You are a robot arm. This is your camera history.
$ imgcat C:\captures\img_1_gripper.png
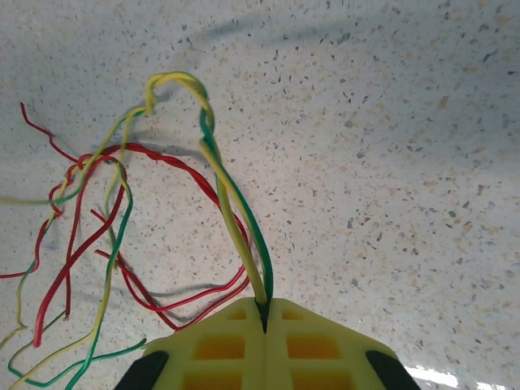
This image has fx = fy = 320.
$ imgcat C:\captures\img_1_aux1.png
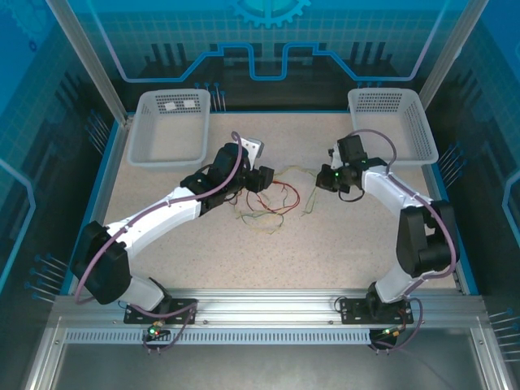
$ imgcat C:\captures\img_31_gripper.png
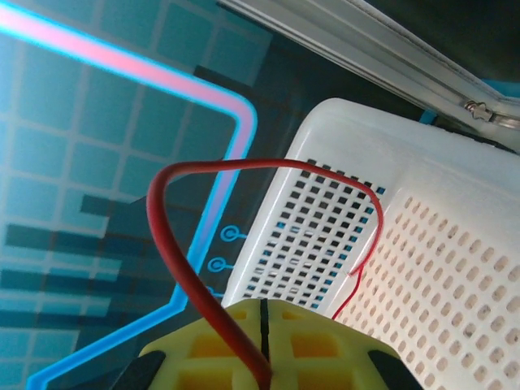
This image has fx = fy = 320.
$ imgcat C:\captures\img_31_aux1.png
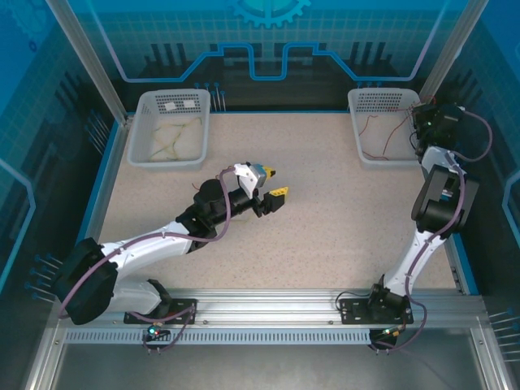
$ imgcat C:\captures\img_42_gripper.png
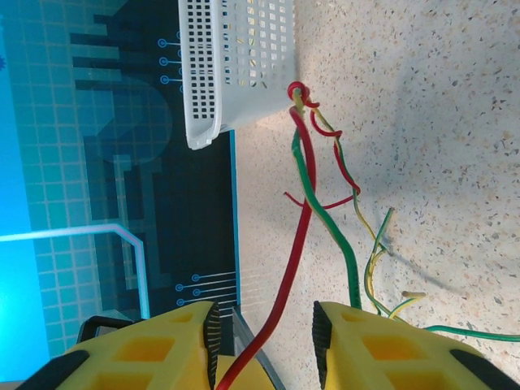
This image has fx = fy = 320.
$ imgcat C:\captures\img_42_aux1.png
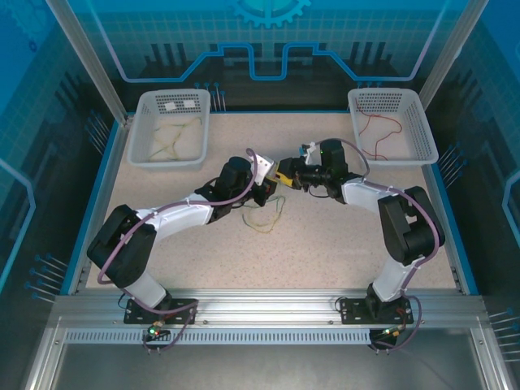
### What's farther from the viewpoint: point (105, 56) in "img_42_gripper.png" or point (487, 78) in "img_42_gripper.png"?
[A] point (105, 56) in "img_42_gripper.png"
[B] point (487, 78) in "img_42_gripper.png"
[A]

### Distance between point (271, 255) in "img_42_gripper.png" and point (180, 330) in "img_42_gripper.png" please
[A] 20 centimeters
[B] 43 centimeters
[B]

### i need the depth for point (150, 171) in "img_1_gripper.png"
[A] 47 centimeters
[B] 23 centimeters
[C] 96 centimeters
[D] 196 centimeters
[B]

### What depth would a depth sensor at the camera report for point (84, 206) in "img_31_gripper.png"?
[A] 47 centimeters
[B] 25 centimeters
[B]

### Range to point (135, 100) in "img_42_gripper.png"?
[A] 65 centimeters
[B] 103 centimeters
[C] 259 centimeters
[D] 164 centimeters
[A]

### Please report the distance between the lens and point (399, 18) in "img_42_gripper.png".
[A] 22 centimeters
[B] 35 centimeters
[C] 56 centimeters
[A]

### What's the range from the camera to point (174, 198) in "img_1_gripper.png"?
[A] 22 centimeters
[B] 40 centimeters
[A]

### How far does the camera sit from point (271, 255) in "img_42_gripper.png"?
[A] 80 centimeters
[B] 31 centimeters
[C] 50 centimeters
[C]

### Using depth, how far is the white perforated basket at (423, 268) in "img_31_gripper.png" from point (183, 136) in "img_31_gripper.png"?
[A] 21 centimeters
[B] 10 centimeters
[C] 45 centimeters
[A]

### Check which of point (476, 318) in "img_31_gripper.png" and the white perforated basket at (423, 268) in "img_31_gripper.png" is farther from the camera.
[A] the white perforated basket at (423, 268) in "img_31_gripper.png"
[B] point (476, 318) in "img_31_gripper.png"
[A]

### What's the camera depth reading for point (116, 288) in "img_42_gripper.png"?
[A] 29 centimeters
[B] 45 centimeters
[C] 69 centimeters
[C]

